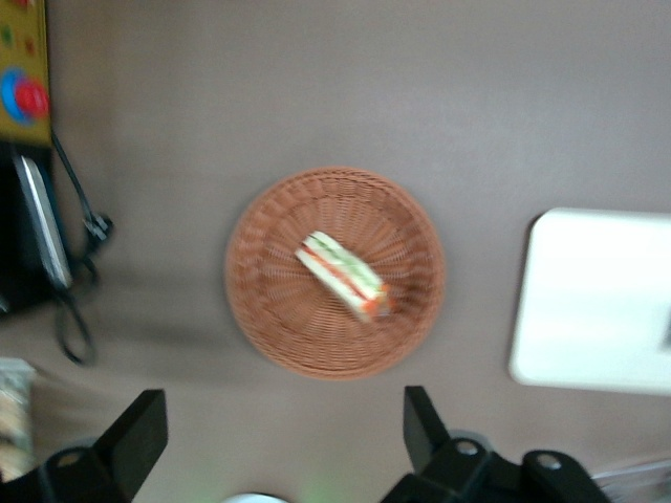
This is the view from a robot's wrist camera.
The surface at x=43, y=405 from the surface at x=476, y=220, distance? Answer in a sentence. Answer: A string stretched from the surface at x=43, y=405 to the surface at x=476, y=220 would measure 72.1 centimeters.
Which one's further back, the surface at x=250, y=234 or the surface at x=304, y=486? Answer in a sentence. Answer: Comparing the surface at x=250, y=234 with the surface at x=304, y=486, the object at greater depth is the surface at x=304, y=486.
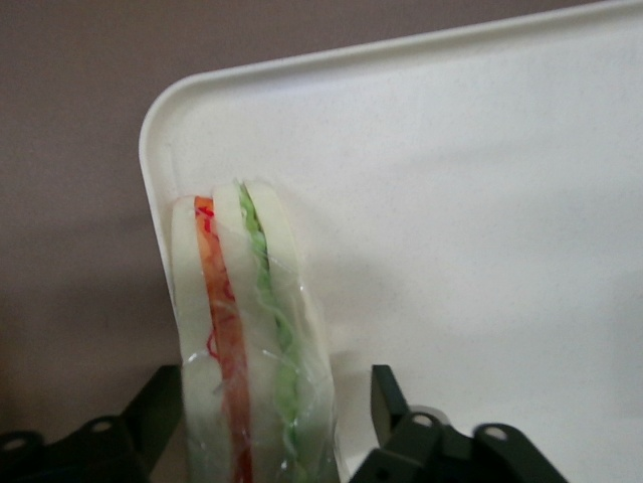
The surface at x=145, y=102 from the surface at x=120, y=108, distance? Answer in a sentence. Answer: A string stretched from the surface at x=145, y=102 to the surface at x=120, y=108 would measure 1.2 centimeters.
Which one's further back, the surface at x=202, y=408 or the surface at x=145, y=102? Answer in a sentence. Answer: Comparing the surface at x=202, y=408 with the surface at x=145, y=102, the object at greater depth is the surface at x=145, y=102.
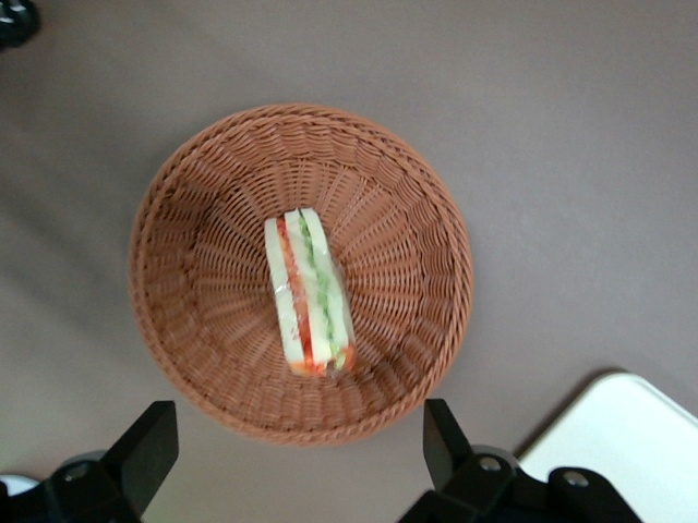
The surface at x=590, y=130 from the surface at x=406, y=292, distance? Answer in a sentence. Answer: A string stretched from the surface at x=590, y=130 to the surface at x=406, y=292 would measure 21.3 centimeters.
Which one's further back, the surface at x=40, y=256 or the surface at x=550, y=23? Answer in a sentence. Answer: Comparing the surface at x=40, y=256 with the surface at x=550, y=23, the object at greater depth is the surface at x=40, y=256.
